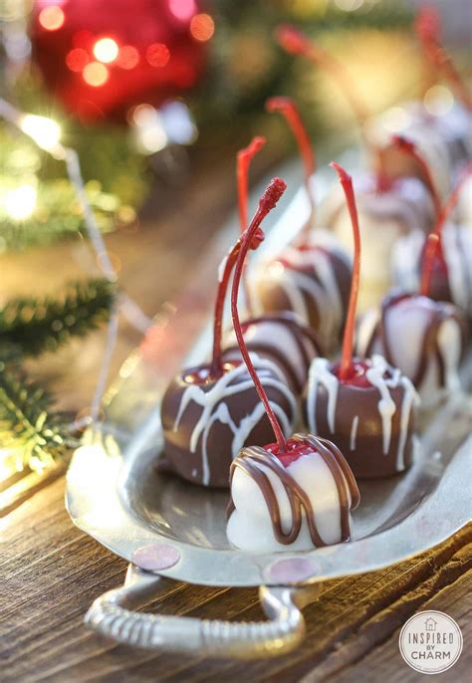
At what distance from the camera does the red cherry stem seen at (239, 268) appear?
0.304 m

